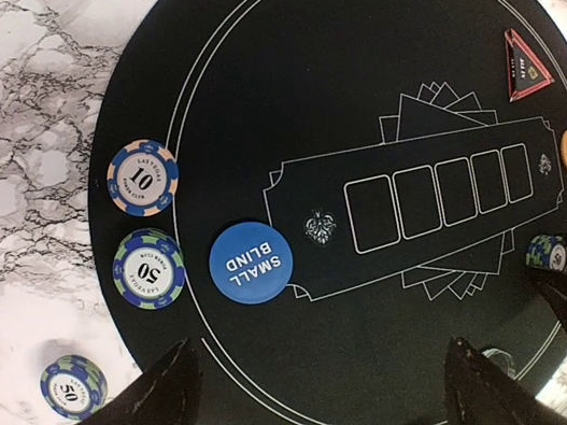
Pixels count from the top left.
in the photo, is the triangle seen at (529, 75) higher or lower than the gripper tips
Higher

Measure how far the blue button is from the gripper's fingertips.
117mm

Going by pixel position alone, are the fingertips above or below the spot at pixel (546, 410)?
Above

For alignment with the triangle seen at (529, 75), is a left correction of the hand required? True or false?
False

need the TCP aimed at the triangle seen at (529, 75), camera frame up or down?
Up

